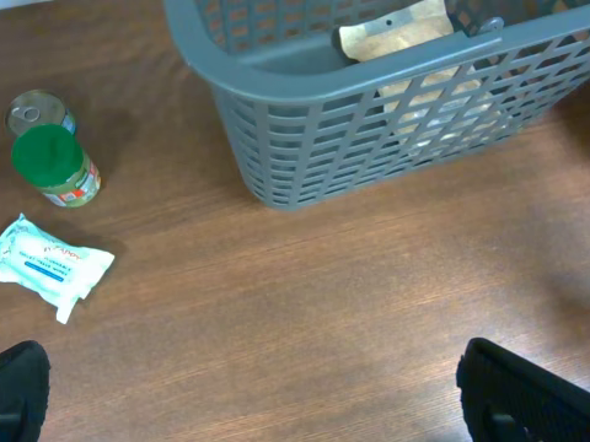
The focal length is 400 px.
The container at pixel column 52, row 161 lies ahead of the gripper tips, along the gripper axis, by 32.8cm.
Relative to the end effector, the container at pixel column 52, row 161 falls on the left.
